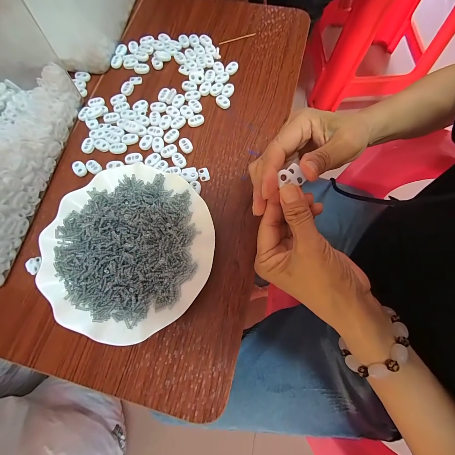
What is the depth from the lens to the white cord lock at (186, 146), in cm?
30.6
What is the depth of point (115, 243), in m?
0.246
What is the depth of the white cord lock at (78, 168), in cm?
30.1
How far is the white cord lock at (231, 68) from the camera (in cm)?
34.2
